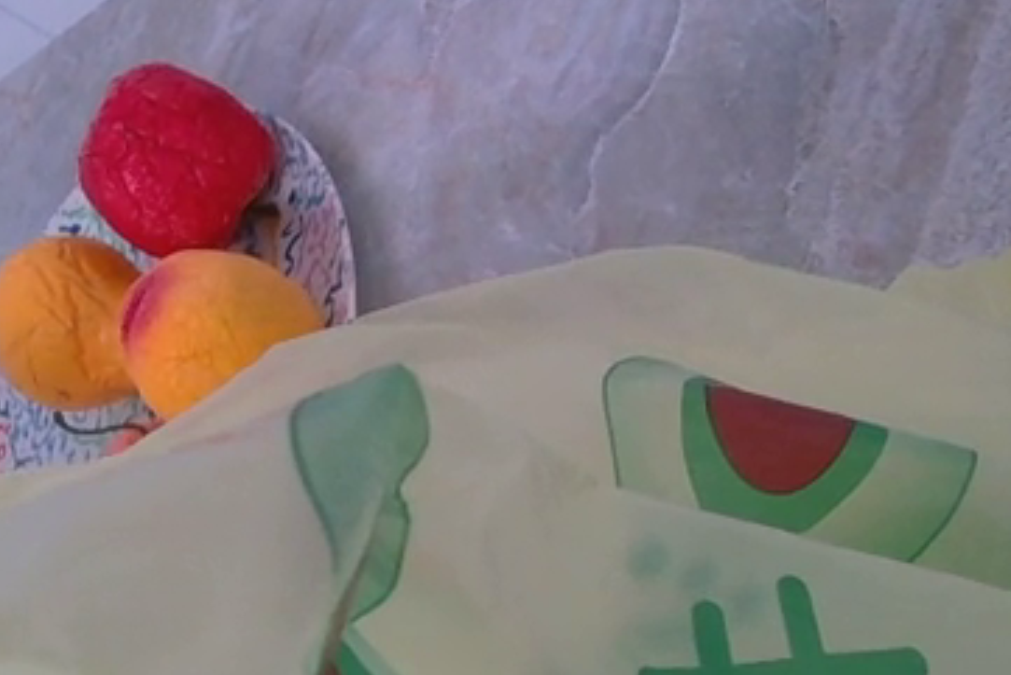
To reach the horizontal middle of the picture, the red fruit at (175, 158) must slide right.
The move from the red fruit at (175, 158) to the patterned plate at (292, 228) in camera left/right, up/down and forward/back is 1.3 in right, 0.7 in down and 1.2 in forward.
